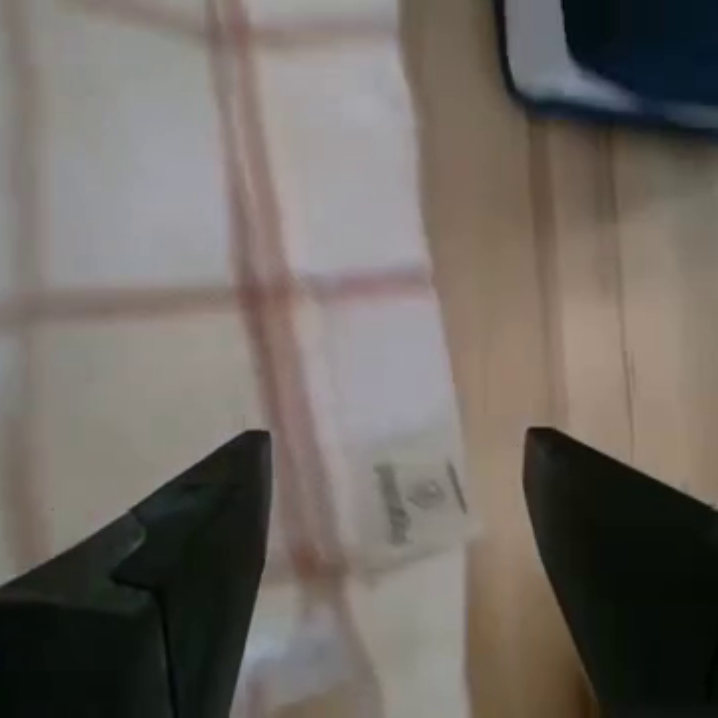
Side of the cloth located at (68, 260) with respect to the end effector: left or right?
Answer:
left
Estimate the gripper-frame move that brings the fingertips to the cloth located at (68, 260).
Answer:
71 mm to the left / 26 mm up / 47 mm forward
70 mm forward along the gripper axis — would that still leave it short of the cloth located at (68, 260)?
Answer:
no
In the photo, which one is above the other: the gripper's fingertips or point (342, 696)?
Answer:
the gripper's fingertips
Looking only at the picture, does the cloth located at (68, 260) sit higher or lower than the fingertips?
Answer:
higher
